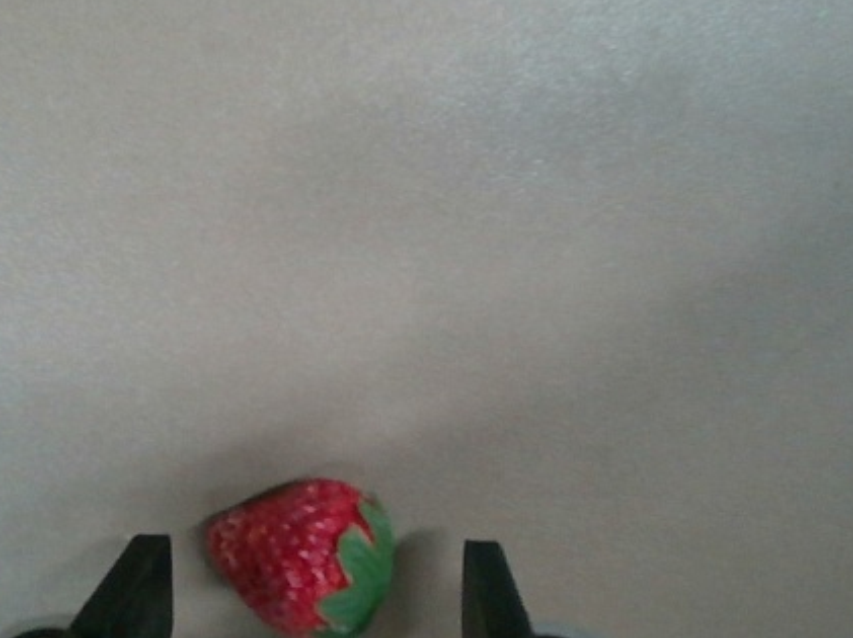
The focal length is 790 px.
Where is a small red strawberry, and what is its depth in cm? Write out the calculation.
Position in the image: (302, 551)
Edge pixels: (241, 596), (390, 527)
Span in pixels = sqrt((390 - 241)**2 + (596 - 527)**2) = 164 px
Real span ~ 3.2 cm
Distance from the camera = focal length * real span / span in pixels = 790 * 3.2 / 164 = 15.4 cm
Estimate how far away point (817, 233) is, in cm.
17.3
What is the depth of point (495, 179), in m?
0.17
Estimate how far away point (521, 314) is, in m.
0.17
